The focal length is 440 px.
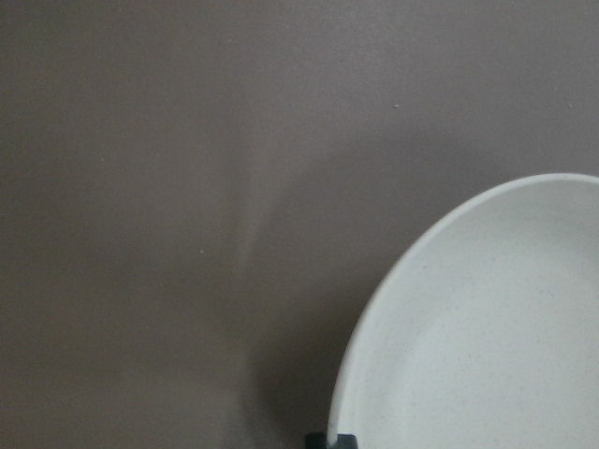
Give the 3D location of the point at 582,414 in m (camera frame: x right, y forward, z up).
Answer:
(0.131, 0.200, -0.087)

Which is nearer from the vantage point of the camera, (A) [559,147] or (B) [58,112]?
(B) [58,112]

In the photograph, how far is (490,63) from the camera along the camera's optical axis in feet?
0.828

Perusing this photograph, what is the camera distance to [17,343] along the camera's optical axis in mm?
171

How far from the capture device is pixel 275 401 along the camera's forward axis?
7.83 inches

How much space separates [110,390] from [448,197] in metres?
0.188

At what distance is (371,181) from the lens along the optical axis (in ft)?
0.732

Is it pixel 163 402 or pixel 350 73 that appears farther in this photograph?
pixel 350 73

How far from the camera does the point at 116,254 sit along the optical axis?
185mm

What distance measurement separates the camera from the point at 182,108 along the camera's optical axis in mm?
198

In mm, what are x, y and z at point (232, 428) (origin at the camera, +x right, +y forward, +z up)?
(-30, 192, -89)

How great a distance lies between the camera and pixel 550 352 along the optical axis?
199 mm

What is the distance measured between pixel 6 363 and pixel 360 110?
193 mm

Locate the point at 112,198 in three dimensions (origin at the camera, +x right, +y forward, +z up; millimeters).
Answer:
(-80, 186, 12)

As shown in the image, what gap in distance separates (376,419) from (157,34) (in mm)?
190

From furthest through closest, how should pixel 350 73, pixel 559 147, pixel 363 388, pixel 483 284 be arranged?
pixel 559 147, pixel 350 73, pixel 483 284, pixel 363 388

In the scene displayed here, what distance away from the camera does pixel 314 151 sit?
0.706 feet

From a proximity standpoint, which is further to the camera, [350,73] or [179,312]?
[350,73]

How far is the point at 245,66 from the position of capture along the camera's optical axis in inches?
8.21

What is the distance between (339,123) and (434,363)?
4.79 inches

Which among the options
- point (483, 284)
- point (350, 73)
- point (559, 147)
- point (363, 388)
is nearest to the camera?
point (363, 388)

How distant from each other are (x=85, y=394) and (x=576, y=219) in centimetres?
22.1

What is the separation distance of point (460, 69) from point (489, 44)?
2.8 cm
